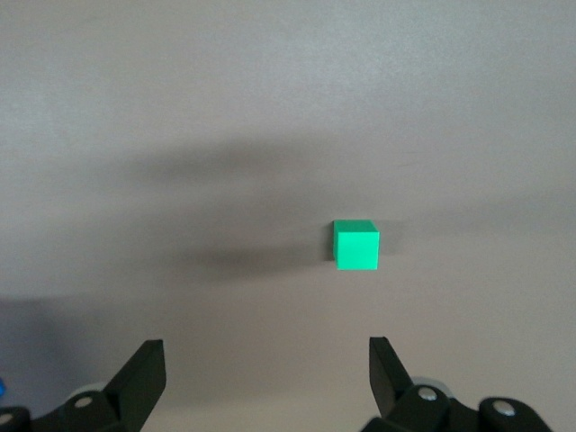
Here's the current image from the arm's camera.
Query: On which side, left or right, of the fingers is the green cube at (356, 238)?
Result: right
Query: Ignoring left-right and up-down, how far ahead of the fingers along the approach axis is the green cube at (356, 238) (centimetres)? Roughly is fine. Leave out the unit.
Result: 13
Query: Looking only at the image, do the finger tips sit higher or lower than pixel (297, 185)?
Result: lower
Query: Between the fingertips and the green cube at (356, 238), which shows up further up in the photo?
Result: the green cube at (356, 238)
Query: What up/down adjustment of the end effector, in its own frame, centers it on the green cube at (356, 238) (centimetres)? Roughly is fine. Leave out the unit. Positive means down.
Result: -3
